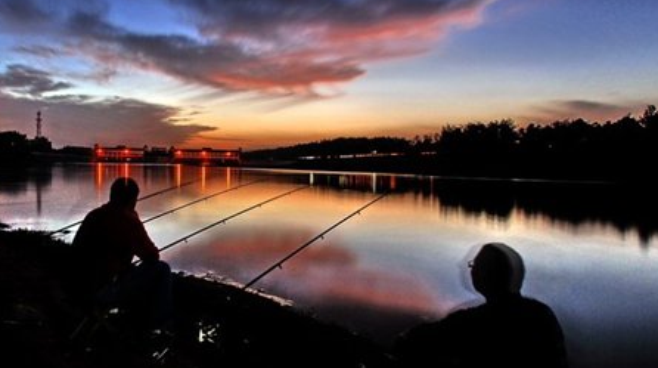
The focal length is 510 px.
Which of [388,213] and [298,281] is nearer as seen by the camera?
[298,281]

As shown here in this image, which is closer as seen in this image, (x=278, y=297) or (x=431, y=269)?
(x=278, y=297)

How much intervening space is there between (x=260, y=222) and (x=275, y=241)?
34.8 ft

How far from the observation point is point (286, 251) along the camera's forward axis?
2880 centimetres

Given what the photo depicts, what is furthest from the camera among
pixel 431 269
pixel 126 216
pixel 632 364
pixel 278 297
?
pixel 431 269

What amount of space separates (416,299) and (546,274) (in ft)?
37.5

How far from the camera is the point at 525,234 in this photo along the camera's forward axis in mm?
41690

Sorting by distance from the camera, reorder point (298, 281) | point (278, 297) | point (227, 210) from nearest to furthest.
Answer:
point (278, 297) < point (298, 281) < point (227, 210)

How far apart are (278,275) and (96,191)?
185 feet

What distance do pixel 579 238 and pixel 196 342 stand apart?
36.8 meters

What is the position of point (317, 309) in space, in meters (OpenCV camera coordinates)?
(-0.39, 3.89, 16.10)

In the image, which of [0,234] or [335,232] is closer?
[0,234]

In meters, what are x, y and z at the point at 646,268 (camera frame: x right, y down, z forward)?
(16.83, 4.43, 29.57)

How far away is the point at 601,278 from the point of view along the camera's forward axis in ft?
87.3

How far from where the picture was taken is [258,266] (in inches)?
937

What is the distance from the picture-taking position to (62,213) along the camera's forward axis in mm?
40202

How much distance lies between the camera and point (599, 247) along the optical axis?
36.2m

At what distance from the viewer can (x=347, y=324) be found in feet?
48.2

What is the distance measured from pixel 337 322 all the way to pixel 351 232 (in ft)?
79.7

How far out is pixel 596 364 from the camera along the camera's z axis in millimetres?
14015

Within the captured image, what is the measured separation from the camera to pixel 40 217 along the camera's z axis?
119 feet

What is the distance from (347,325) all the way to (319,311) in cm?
163

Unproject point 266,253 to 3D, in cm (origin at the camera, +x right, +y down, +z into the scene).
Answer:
(-348, 378, 2782)
